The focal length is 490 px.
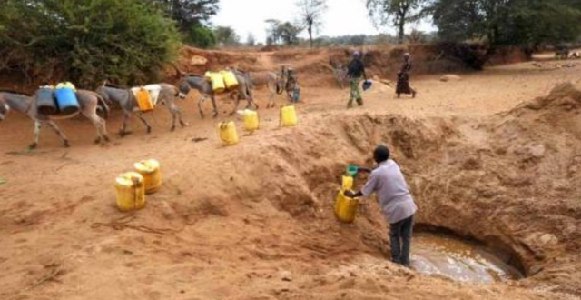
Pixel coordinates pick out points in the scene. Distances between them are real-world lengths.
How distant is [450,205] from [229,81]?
602cm

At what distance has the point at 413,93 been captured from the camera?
13930 millimetres

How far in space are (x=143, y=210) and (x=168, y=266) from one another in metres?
1.41

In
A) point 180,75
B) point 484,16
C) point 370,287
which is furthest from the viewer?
point 484,16

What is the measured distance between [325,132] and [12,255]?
218 inches

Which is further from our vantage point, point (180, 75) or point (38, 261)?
point (180, 75)

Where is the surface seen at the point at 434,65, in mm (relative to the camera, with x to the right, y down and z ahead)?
(6391, -3730, 21859)

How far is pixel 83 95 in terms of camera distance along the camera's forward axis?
958 centimetres

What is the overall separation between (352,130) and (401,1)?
15650mm

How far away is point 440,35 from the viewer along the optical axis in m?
21.8

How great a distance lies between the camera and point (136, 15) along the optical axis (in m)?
12.0

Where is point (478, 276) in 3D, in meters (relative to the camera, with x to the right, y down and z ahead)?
(2.72, 1.83, 7.12)

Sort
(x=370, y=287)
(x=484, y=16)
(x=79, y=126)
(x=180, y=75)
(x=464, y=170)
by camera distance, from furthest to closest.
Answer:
(x=484, y=16) → (x=180, y=75) → (x=79, y=126) → (x=464, y=170) → (x=370, y=287)

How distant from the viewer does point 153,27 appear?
1237 centimetres

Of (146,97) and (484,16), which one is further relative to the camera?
(484,16)

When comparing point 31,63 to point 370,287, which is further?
point 31,63

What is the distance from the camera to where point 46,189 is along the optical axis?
7035mm

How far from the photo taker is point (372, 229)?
7801mm

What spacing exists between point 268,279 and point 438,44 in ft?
64.8

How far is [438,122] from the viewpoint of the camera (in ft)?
33.2

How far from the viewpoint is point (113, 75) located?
37.7 ft

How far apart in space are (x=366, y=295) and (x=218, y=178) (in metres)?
3.37

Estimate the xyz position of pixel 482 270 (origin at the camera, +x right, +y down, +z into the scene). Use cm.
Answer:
(289, 181, 741)
